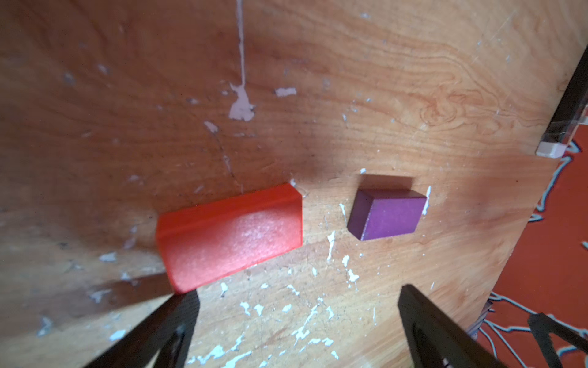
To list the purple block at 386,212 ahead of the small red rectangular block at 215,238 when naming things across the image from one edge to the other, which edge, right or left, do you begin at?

Right

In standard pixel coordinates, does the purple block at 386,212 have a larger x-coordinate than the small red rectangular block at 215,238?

Yes

